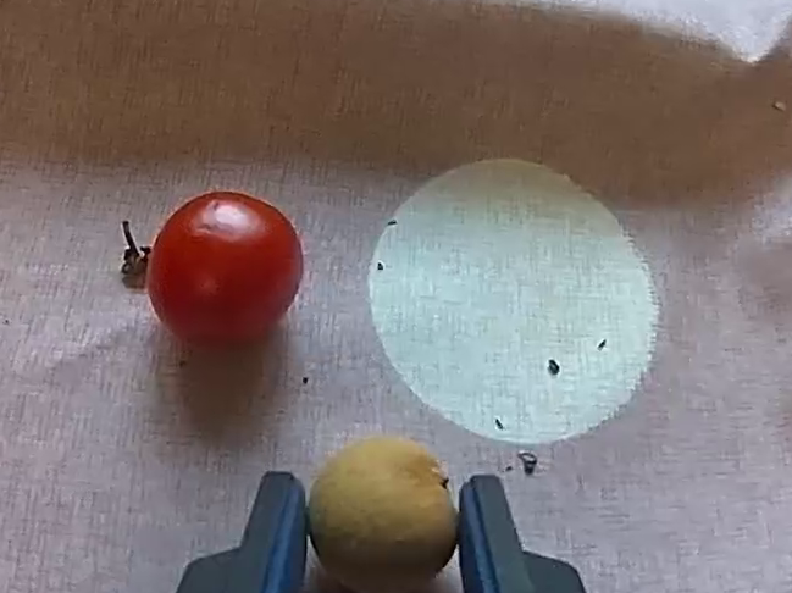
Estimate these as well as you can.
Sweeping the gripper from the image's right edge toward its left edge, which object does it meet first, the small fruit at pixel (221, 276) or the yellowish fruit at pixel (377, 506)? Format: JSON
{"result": "the yellowish fruit"}
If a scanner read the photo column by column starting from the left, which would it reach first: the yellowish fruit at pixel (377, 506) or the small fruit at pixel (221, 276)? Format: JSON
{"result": "the small fruit"}
